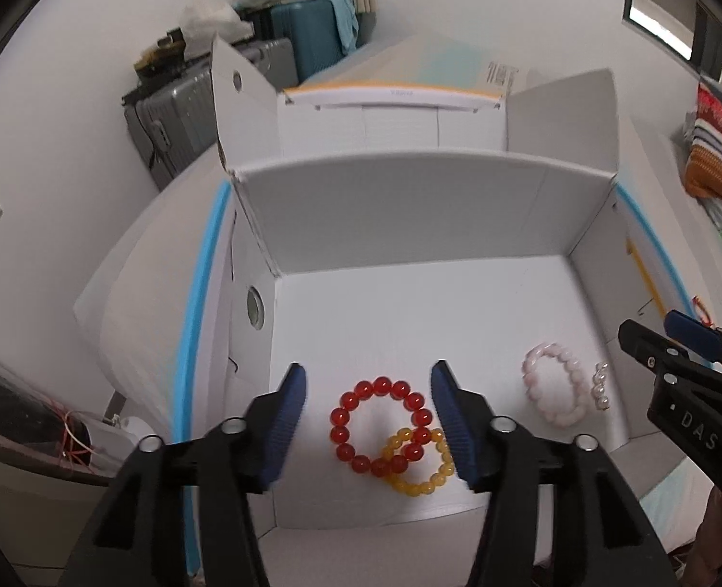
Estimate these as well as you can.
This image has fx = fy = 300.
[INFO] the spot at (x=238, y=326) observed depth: 179 mm
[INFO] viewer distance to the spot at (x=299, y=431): 203 mm
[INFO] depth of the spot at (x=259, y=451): 67 mm
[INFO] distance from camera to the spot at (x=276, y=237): 232 mm
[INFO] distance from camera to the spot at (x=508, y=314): 247 mm
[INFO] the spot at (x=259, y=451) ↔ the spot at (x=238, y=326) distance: 125 mm
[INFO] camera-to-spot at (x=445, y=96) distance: 352 mm
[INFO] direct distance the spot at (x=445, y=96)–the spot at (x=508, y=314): 326 mm
